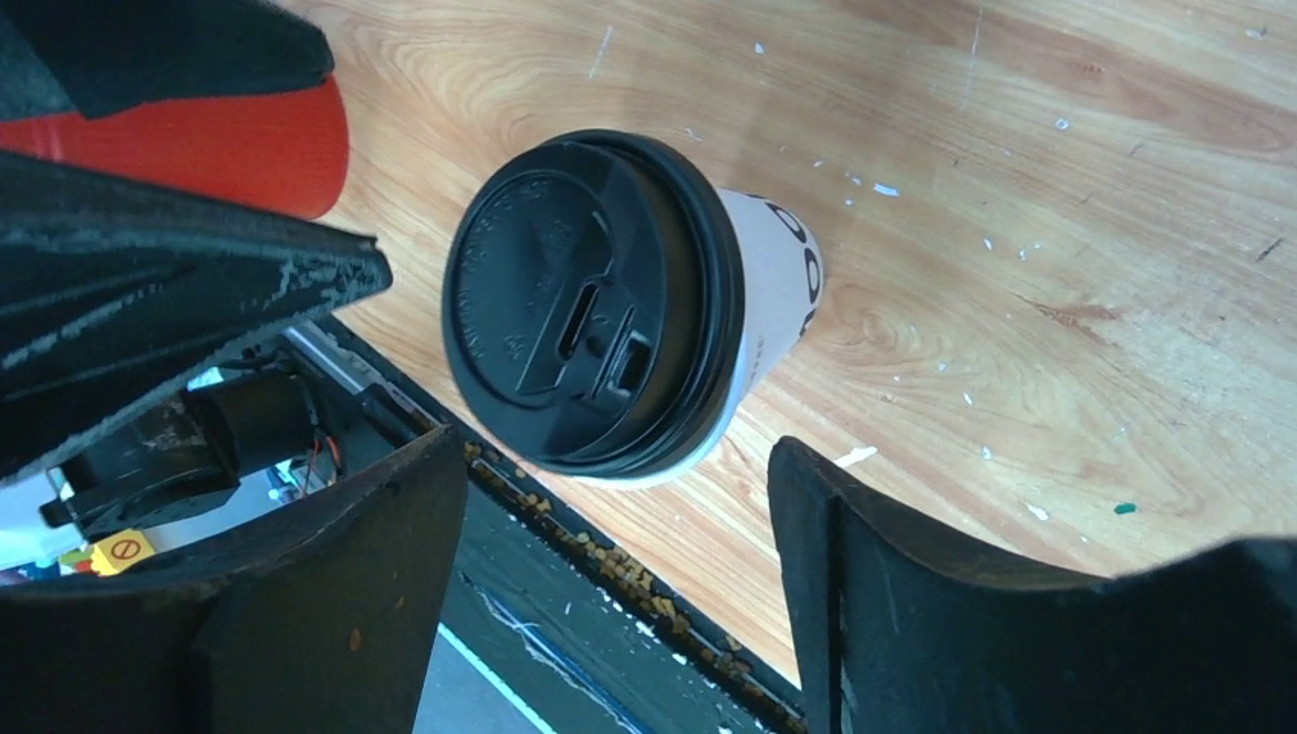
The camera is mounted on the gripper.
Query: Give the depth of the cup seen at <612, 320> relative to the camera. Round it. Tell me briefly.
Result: The cup seen at <612, 320> is at a depth of 15 cm.
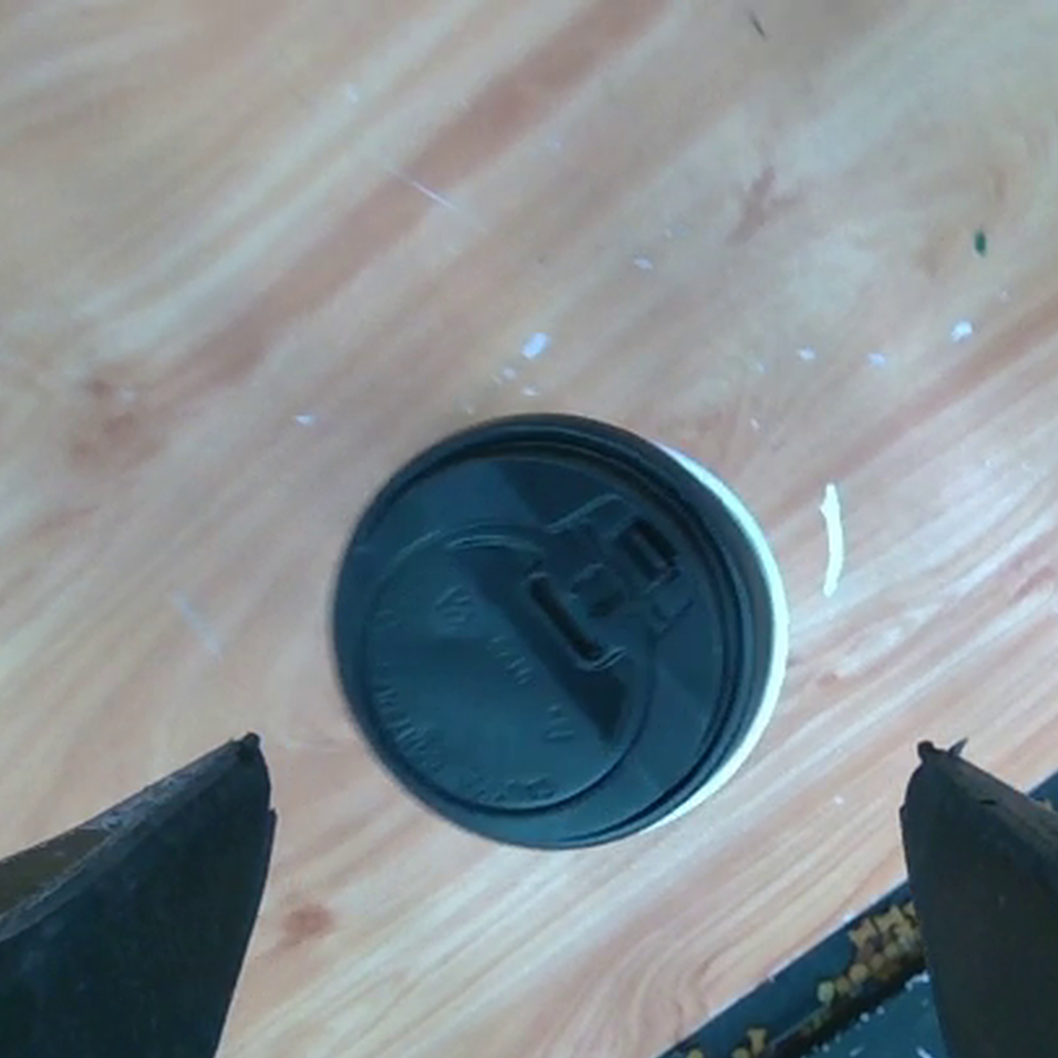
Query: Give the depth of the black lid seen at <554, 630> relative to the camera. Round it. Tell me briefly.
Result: The black lid seen at <554, 630> is at a depth of 22 cm.
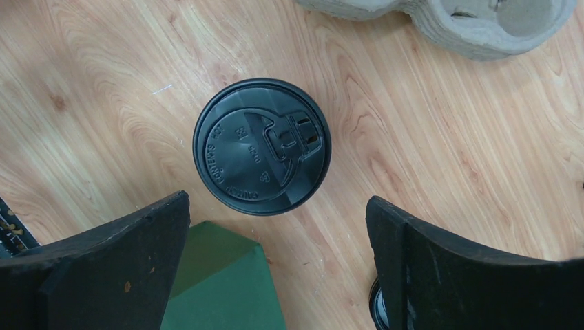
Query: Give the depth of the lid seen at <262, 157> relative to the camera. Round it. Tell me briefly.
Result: The lid seen at <262, 157> is at a depth of 18 cm.
